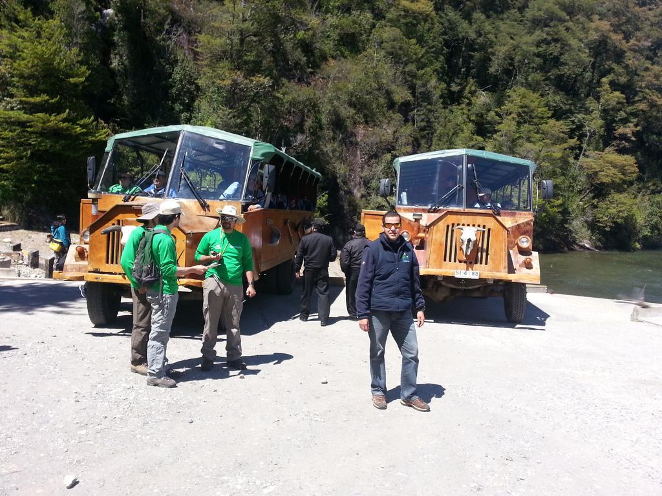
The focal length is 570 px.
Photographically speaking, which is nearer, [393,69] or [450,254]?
[450,254]

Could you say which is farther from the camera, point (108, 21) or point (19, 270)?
point (108, 21)

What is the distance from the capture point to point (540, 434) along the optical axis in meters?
4.80

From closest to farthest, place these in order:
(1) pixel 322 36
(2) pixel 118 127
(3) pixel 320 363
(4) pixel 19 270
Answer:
(3) pixel 320 363 < (4) pixel 19 270 < (2) pixel 118 127 < (1) pixel 322 36

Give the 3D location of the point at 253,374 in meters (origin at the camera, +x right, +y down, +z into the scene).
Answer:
(-0.84, 1.37, 6.13)

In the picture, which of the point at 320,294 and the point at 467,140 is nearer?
the point at 320,294

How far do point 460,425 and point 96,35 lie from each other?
2614 cm

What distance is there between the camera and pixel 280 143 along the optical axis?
1022 inches

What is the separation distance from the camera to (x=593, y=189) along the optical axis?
3941 centimetres

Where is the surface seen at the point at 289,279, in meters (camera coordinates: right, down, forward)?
(-0.87, 0.67, 11.90)

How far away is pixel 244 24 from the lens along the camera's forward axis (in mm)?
25297

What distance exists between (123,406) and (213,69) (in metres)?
21.9

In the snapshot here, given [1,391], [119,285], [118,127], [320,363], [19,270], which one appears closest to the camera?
[1,391]

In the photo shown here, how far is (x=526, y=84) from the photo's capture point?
42.6 m

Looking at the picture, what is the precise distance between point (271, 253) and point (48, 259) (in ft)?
21.9

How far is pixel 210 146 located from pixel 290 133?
1824 cm

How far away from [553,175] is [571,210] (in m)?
3.18

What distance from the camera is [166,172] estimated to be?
8.37 meters

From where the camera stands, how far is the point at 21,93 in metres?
21.4

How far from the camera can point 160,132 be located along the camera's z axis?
8.63m

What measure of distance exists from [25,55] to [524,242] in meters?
19.8

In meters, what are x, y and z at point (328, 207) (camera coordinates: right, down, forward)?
(-0.11, -1.95, 27.31)

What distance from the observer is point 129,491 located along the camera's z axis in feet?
11.8
